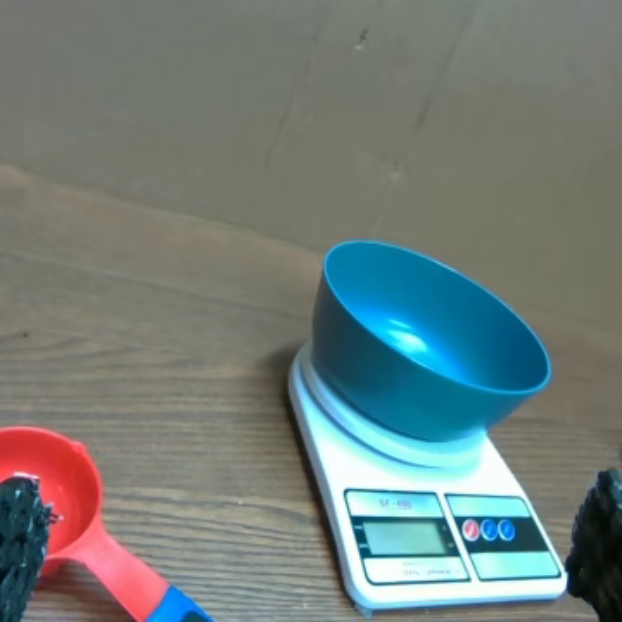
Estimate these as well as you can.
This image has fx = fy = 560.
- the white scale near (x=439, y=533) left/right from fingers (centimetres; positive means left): -7.1
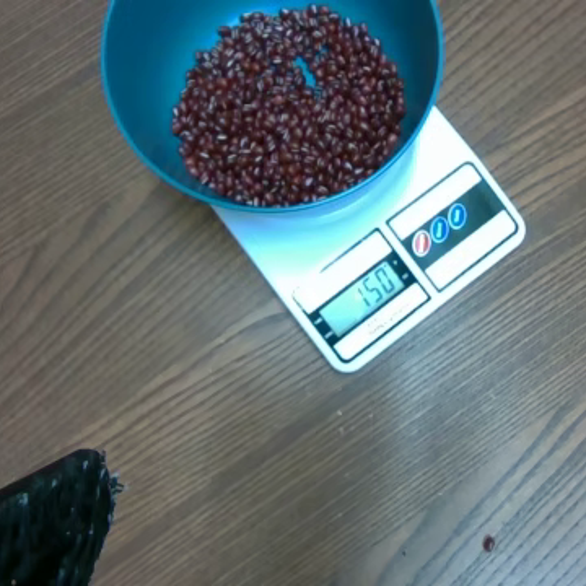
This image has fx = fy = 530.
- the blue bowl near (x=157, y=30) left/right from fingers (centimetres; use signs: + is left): 11.7
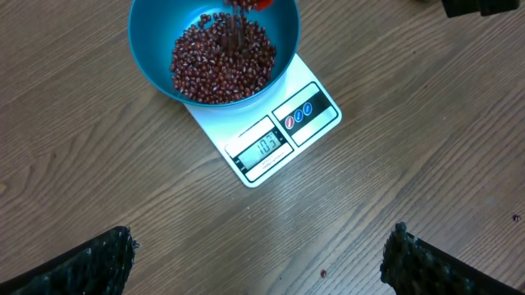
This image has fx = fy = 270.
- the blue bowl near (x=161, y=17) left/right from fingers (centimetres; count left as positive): 11.5
